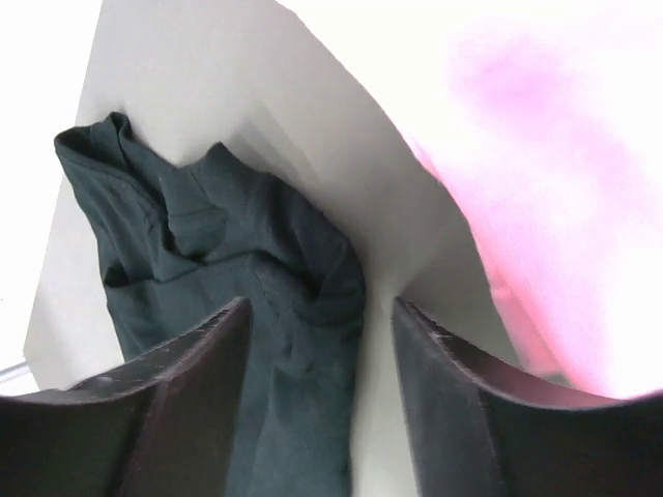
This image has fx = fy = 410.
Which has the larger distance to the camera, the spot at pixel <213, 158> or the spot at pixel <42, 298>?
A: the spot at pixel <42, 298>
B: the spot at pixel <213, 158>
A
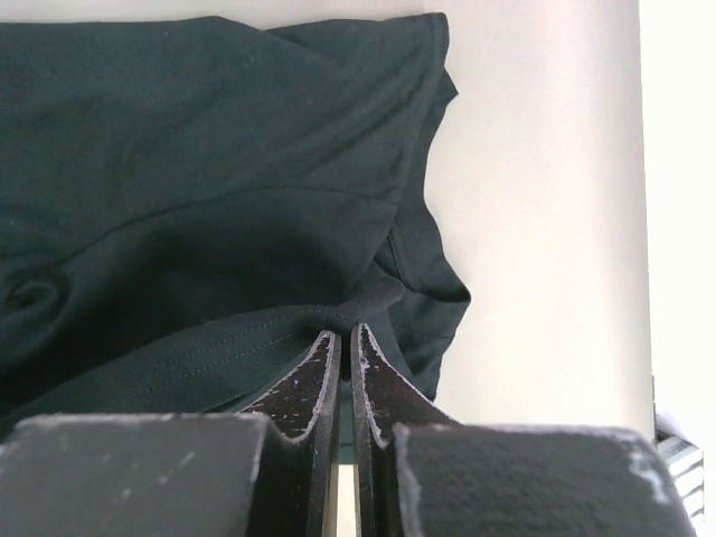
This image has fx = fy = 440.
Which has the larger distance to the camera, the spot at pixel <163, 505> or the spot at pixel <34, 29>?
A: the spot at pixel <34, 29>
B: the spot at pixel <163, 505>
A
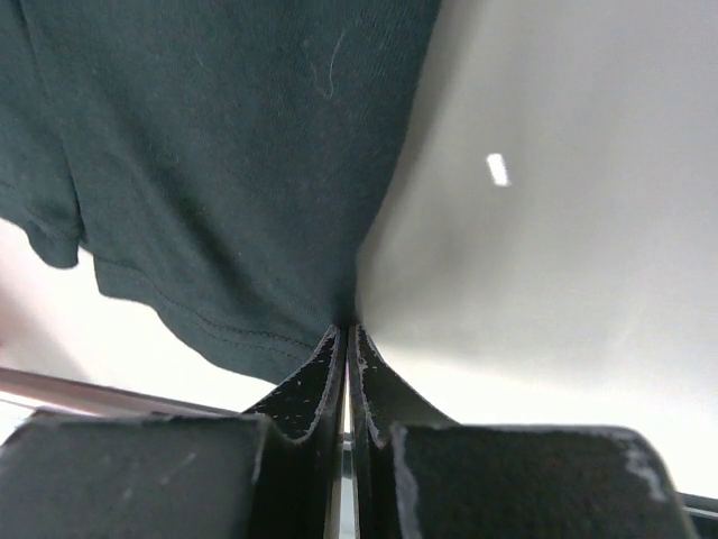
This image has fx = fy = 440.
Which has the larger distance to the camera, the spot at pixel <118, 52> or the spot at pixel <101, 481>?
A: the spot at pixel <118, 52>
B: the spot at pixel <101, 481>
A
